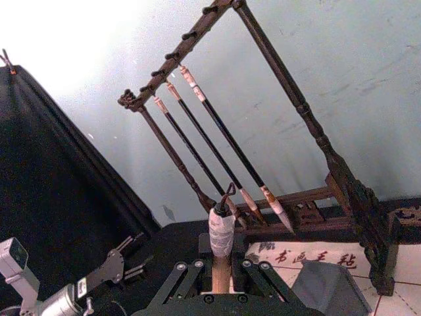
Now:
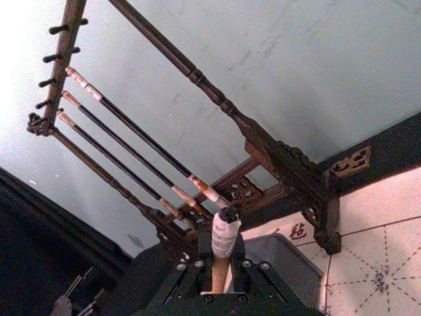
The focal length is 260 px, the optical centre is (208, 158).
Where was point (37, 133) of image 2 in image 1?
[127, 107]
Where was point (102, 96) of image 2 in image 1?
[205, 98]
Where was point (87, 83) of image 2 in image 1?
[196, 84]
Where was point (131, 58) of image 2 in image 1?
[227, 60]
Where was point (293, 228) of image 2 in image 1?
[343, 257]
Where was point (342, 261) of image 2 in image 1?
[392, 305]
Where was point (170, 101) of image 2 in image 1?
[251, 106]
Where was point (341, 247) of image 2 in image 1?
[393, 292]
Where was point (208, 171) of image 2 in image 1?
[265, 177]
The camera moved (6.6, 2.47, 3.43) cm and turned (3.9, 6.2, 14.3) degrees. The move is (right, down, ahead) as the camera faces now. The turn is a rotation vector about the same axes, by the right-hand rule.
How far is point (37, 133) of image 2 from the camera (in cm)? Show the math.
Same point in image 1: (127, 107)
Lens distortion: small
Without the rotation = (127, 107) rotated by (-3.9, -6.2, -14.3) degrees = (88, 149)
Parallax in x = 88 − 37 = 51 px
Pixels from centre = 88 − 208 = -120 px
Depth = (focal length × move right − pixels from centre × move ahead) / parallax = (260 × 6.6 − (-120) × 3.43) / 51 = (1716 − (-411.6)) / 51 = 2127.6 / 51 = 41.7 cm
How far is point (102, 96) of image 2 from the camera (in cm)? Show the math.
Same point in image 1: (205, 98)
Lens distortion: small
Without the rotation = (205, 98) rotated by (-3.9, -6.2, -14.3) degrees = (165, 122)
Parallax in x = 165 − 102 = 63 px
Pixels from centre = 165 − 208 = -43 px
Depth = (focal length × move right − pixels from centre × move ahead) / parallax = (260 × 6.6 − (-43) × 3.43) / 63 = (1716 − (-147.49)) / 63 = 1863.49 / 63 = 29.6 cm
